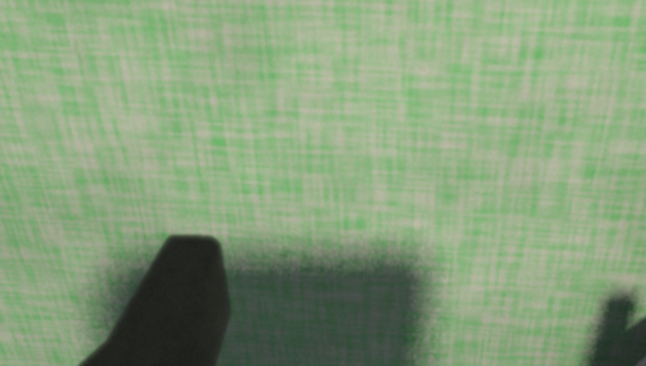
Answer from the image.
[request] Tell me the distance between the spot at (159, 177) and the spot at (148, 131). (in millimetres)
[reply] 12
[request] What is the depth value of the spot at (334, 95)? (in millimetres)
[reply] 163
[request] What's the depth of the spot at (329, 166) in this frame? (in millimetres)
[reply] 174
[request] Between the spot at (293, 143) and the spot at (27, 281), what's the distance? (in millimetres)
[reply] 87
